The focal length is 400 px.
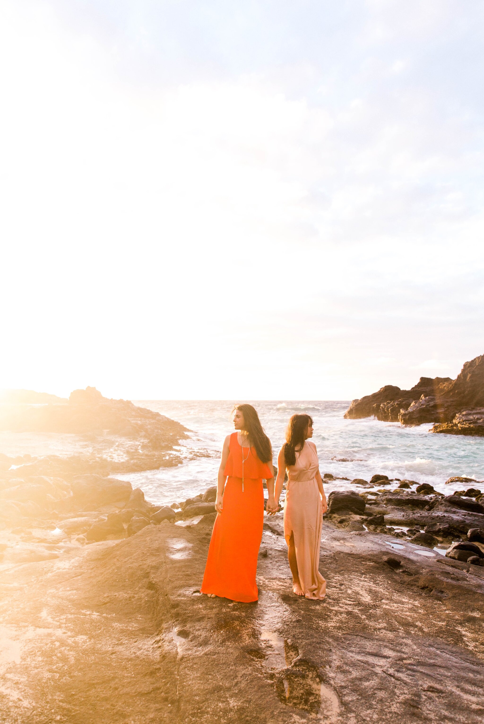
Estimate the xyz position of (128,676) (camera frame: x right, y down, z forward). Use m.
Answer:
(-0.88, 2.44, 3.07)

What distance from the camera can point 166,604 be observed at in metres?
4.13

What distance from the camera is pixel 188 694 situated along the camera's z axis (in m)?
2.84

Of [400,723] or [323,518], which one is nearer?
[400,723]

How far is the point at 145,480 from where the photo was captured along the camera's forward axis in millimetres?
15547

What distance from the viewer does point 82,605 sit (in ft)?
14.1

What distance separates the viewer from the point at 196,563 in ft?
17.7

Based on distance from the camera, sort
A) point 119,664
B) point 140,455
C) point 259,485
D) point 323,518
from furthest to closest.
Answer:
1. point 140,455
2. point 323,518
3. point 259,485
4. point 119,664

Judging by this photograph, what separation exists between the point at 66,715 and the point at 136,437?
74.8ft

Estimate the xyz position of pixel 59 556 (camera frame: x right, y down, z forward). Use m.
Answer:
(-3.01, 3.21, 6.54)

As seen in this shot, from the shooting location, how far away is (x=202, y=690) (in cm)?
288

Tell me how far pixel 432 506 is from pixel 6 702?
37.6 feet

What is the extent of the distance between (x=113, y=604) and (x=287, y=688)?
2.27 metres

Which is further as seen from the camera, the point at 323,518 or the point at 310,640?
the point at 323,518

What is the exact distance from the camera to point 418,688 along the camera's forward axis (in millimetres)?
2955

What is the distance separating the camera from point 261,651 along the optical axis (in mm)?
3314

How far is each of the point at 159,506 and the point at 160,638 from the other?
7897 millimetres

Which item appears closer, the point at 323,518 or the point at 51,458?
the point at 323,518

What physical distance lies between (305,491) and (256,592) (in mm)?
1226

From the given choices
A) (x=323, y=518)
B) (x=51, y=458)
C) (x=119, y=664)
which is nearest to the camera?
(x=119, y=664)

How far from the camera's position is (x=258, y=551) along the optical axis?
18.2 ft

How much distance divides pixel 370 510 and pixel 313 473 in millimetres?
7387

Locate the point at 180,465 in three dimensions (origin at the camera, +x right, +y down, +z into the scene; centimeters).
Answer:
(-288, 485, 1861)
